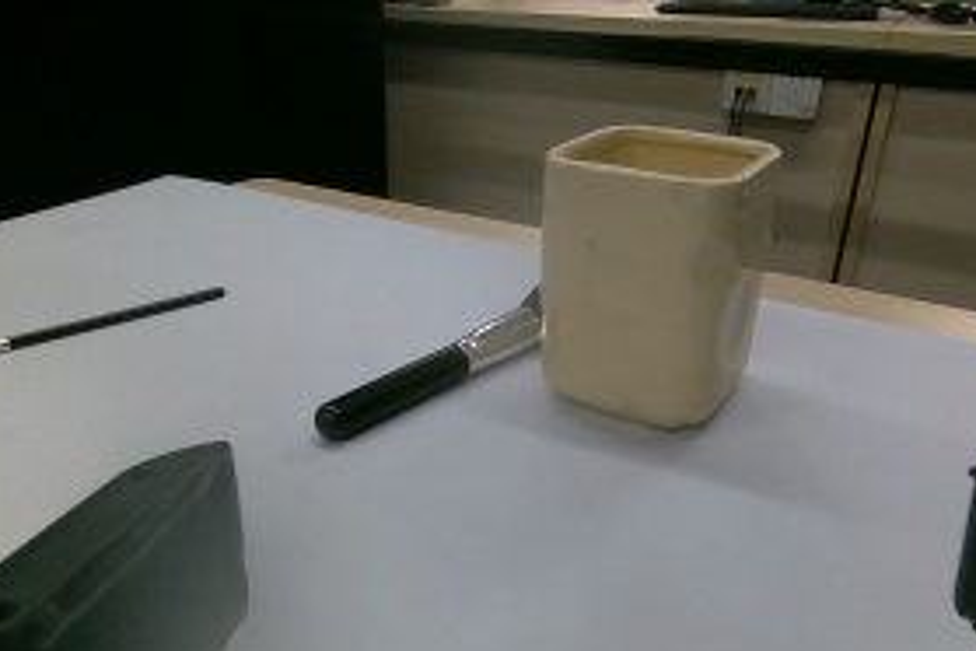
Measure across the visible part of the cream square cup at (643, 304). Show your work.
Physical span ≈ 13.2 cm
Endpoints: (629, 416), (667, 128)
Apparent span = √((667 - 629)² + (416 - 128)²) = 290 px
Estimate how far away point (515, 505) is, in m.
0.286
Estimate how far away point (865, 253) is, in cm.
147.9
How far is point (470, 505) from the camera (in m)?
0.286
